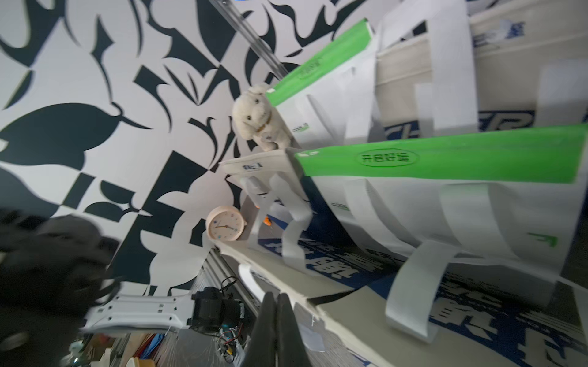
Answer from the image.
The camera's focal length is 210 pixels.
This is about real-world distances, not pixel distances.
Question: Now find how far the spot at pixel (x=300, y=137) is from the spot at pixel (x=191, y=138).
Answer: around 451 millimeters

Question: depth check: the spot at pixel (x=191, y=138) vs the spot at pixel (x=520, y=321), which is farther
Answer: the spot at pixel (x=191, y=138)

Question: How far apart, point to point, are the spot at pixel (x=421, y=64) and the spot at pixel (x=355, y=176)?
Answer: around 111 millimeters

